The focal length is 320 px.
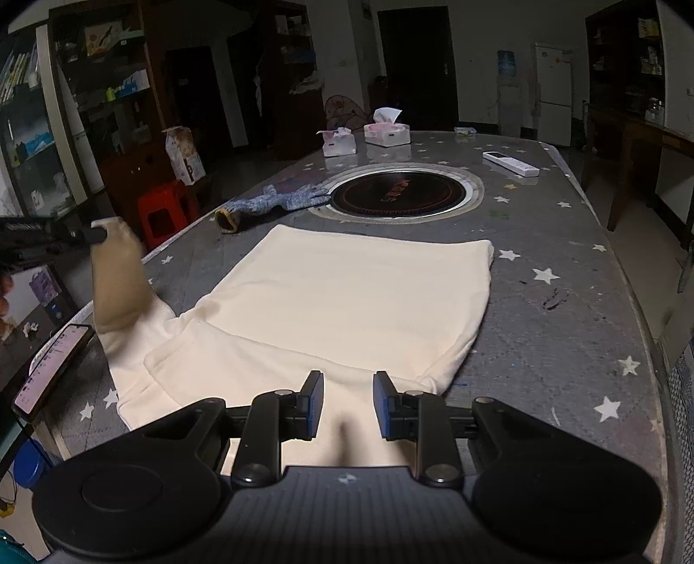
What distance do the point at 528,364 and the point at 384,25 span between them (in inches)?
205.87

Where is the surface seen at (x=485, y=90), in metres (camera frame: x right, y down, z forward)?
(2.001, -3.017, 3.603)

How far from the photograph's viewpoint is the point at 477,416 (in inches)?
3.15

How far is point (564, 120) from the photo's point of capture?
9.931 ft

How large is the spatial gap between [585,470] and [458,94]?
16.707ft

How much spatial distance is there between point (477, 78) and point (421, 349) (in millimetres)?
4952

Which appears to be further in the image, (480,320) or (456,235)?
(456,235)

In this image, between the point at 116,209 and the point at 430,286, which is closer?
the point at 430,286

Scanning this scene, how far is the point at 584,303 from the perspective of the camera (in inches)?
10.04

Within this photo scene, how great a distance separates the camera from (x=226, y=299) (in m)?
0.33

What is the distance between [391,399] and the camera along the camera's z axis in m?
0.10

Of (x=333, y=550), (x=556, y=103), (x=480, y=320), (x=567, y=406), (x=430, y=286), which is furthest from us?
(x=556, y=103)

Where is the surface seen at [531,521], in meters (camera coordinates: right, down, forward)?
(0.030, 0.036, 0.037)

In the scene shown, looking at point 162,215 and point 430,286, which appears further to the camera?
point 162,215

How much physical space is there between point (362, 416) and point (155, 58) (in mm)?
2828

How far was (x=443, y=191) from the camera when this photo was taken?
0.52 metres

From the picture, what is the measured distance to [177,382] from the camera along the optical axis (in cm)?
23.6

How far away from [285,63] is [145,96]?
200.7 cm

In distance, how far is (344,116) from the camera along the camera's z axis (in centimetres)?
381.2

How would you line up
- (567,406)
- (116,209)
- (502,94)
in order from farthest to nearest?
(502,94) > (116,209) > (567,406)

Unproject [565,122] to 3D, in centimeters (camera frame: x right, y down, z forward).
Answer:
(288.8, -234.5, 302.7)

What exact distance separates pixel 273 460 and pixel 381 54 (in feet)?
17.22

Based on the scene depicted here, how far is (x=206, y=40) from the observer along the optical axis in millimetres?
3424
